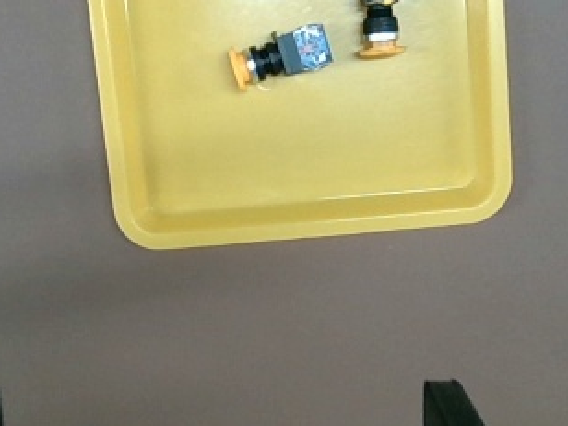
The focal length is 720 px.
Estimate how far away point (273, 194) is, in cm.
62.2
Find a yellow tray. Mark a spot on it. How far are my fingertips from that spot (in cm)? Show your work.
Where the fingertips would meet: pixel (213, 395), depth ≈ 16.4 cm
Yellow tray: pixel (356, 146), depth ≈ 61.4 cm
Ahead = object depth − fingertip depth = 61.4 − 16.4 = 45.0 cm
Right of the fingertips ≈ 9.3 cm
Down from the fingertips ≈ -5.0 cm
Straight-line distance = √(ahead² + right² + down²) = √(45.0² + 9.3² + (-5.0)²) = 46.2 cm
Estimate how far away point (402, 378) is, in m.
0.641
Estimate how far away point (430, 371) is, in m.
0.640
